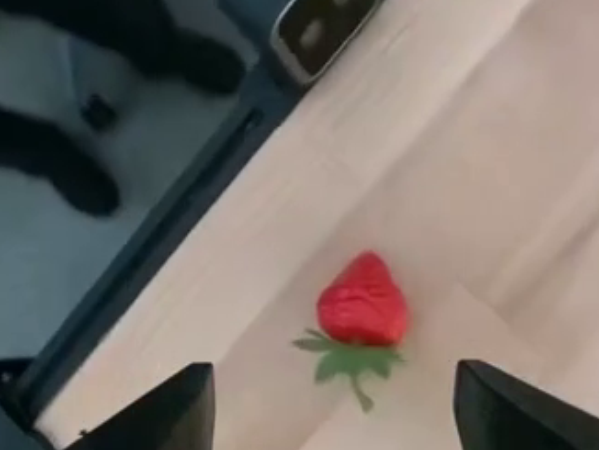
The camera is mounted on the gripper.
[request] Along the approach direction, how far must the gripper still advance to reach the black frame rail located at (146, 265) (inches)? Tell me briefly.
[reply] Around 5.6 inches forward.
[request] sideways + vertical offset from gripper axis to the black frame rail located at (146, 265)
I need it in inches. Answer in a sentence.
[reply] The alignment correction needed for the black frame rail located at (146, 265) in the end effector's frame is 2.6 inches left and 1.0 inches down.
